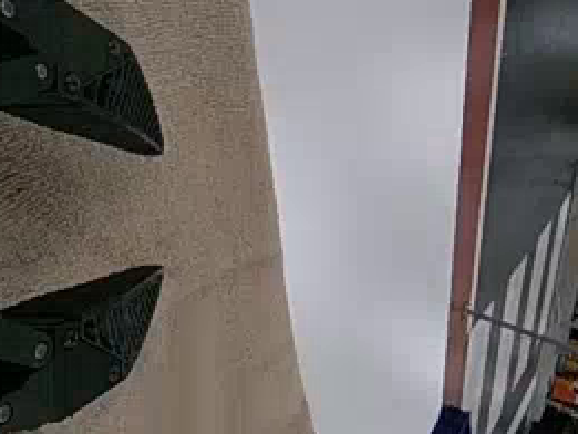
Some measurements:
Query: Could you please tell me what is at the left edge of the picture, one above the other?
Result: Those are the two fingers of a gripper.
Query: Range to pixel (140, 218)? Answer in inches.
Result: 9.4 inches.
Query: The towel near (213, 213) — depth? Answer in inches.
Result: 10.4 inches.
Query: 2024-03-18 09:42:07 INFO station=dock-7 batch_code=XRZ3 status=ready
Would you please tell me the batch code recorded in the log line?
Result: The batch code is XRZ3.
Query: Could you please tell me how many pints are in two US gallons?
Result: 16 US pints
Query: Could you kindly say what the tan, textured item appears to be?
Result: It appears to be a piece of cloth, probably a towel.
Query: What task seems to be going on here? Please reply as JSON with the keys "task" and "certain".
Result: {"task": "handling or folding a cloth on a table", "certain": false}
